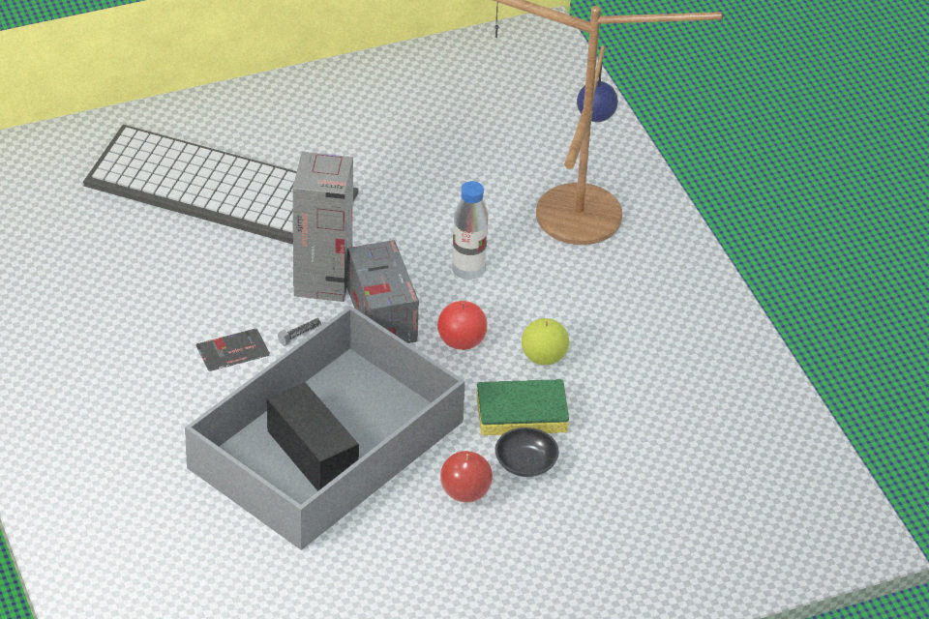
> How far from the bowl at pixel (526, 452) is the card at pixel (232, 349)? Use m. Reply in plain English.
Looks like 0.42 m.
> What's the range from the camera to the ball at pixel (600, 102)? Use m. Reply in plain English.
It's 3.99 m away.
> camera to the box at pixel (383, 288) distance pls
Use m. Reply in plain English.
3.83 m from the camera.
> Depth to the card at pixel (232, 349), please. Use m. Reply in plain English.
Approximately 3.84 m.
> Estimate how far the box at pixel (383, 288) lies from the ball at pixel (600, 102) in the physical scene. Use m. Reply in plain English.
About 0.42 m, straight-line.
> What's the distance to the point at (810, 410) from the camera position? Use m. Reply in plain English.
3.80 m.
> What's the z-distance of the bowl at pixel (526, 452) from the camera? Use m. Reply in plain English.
Approximately 3.73 m.
